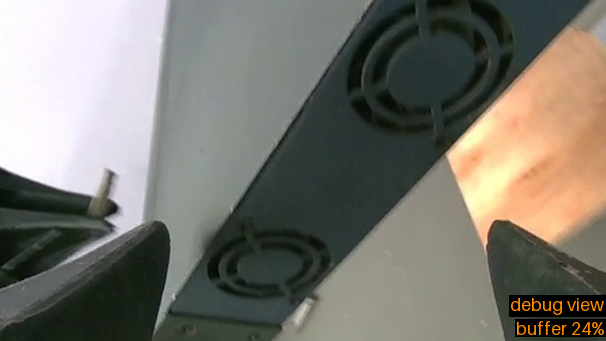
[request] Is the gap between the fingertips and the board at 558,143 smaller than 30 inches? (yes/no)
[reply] Yes.
